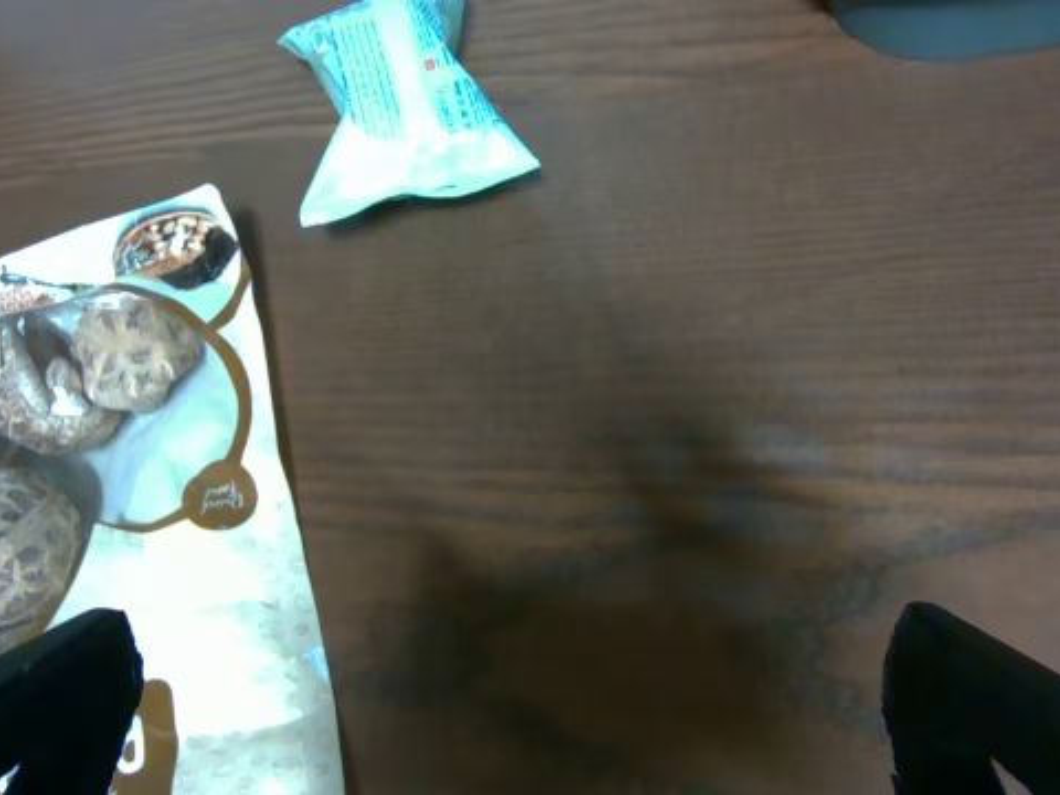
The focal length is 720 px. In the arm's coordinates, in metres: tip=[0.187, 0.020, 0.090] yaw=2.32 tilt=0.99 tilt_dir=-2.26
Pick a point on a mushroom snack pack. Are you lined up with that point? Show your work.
Mushroom snack pack: at (40, 383)
Going straight down, the gripper lands at: (553, 726)
Gap right in the picture ≈ -0.154 m
Gap up in the picture ≈ 0.098 m
Picture right, in the arm's axes = (cos(yaw), sin(yaw)) = (cos(2.32), sin(2.32)) = (-0.681, 0.732)
Picture up, in the arm's axes = (-sin(yaw), cos(yaw)) = (-0.732, -0.681)
Move = gap right * picture right + gap up * picture up = -0.154 * (-0.681, 0.732) + 0.098 * (-0.732, -0.681) = (0.033, -0.179) m
Goal = tip + move = (0.187, 0.020) + (0.033, -0.179) = (0.220, -0.159) m
Length of the move = sqrt(0.033^2 + (-0.179)^2) = 0.182 m
Lined up (within 0.02 m)? 0.182 >= 0.02, so no
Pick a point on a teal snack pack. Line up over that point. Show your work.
Teal snack pack: at (422, 142)
Going straight down, the gripper lands at: (553, 726)
Gap right in the picture ≈ -0.034 m
Gap up in the picture ≈ 0.188 m
Picture right, in the arm's axes = (cos(yaw), sin(yaw)) = (cos(2.32), sin(2.32)) = (-0.681, 0.732)
Picture up, in the arm's axes = (-sin(yaw), cos(yaw)) = (-0.732, -0.681)
Move = gap right * picture right + gap up * picture up = -0.034 * (-0.681, 0.732) + 0.188 * (-0.732, -0.681) = (-0.114, -0.153) m
Goal = tip + move = (0.187, 0.020) + (-0.114, -0.153) = (0.073, -0.133) m
Length of the move = sqrt((-0.114)^2 + (-0.153)^2) = 0.191 m
Lined up to begin with (within 0.02 m)? 0.191 >= 0.02, so no
